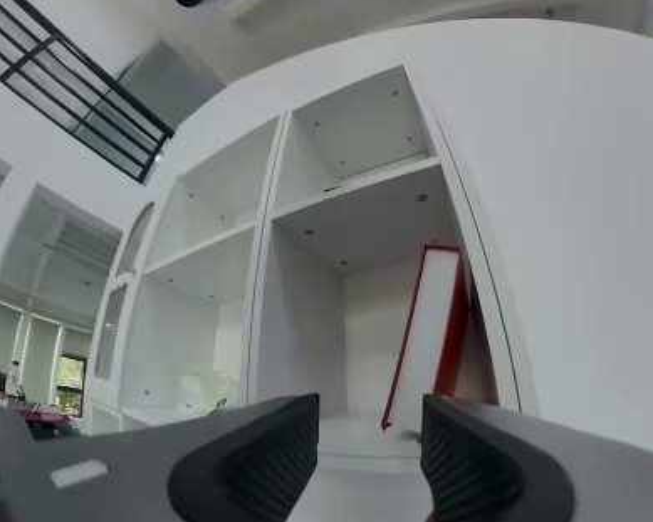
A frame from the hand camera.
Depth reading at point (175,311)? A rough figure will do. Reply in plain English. Estimated at 0.63 m.
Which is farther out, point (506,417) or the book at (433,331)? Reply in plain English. It would be the book at (433,331).
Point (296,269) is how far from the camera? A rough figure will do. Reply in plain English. Around 0.42 m.
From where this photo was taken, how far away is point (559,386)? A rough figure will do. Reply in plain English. Around 0.27 m.
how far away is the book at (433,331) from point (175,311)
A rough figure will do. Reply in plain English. approx 0.65 m
